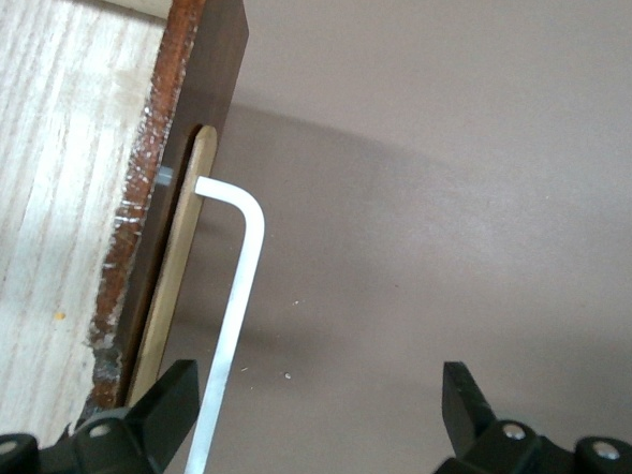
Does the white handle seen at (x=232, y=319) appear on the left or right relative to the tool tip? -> Left
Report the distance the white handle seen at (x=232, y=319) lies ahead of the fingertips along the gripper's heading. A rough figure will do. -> Approximately 8 cm
